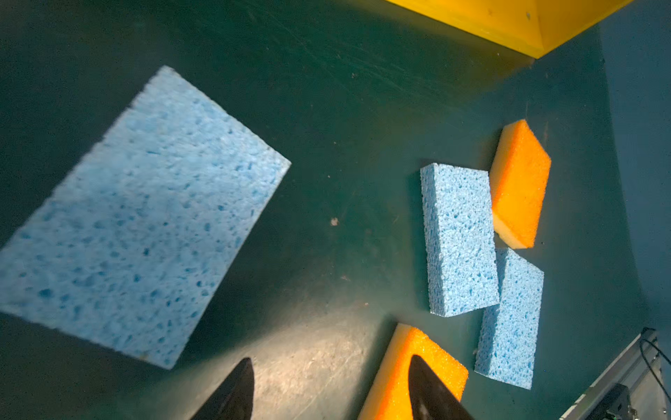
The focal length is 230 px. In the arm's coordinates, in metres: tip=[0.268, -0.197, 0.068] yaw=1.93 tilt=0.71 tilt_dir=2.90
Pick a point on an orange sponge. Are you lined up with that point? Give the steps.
Orange sponge: at (396, 375)
Going straight down, the gripper lands at: (286, 327)
Offset right in the picture ≈ 0.073 m
Offset up in the picture ≈ -0.035 m
Picture right, in the arm's axes = (cos(yaw), sin(yaw)) = (cos(1.93), sin(1.93)) = (-0.352, 0.936)
Picture up, in the arm's axes = (-sin(yaw), cos(yaw)) = (-0.936, -0.352)
Move = offset right × picture right + offset up × picture up = 0.073 × (-0.352, 0.936) + (-0.035) × (-0.936, -0.352) = (0.007, 0.081) m
Goal = tip + move = (0.268, -0.197) + (0.007, 0.081) = (0.275, -0.116) m
Distance to move = √(0.007² + 0.081²) = 0.081 m
Lined up (within 0.02 m)? 0.081 ≥ 0.02, so no
